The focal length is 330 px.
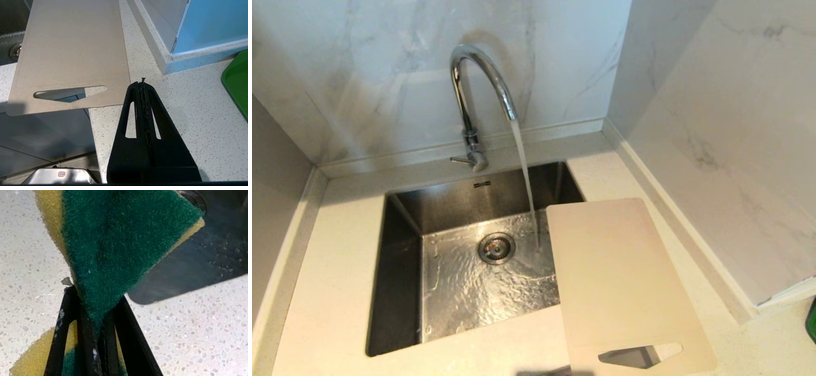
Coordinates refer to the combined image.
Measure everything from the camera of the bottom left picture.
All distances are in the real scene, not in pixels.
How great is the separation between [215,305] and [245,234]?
381mm

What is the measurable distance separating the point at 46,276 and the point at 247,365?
8.48 inches

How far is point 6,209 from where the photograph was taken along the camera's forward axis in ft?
1.299

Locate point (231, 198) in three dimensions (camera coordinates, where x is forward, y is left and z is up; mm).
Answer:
(740, -213, 171)

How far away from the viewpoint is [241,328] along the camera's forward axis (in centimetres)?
34.7

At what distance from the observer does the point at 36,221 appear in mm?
393

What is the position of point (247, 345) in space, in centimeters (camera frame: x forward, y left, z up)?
(33.6, -11.4, -6.0)

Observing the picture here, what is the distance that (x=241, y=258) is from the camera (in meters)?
0.666

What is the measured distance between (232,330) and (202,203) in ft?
1.447

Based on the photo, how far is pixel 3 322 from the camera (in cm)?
31.4

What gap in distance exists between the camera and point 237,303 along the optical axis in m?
0.363

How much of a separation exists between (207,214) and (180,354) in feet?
1.498

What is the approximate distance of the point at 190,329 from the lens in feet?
1.109

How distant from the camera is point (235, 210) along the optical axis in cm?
72.5

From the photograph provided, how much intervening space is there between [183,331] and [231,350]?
0.152 feet

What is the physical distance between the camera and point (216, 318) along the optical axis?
35.0cm

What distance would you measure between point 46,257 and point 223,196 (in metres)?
0.492

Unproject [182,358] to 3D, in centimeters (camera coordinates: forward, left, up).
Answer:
(32.0, -5.3, -7.1)
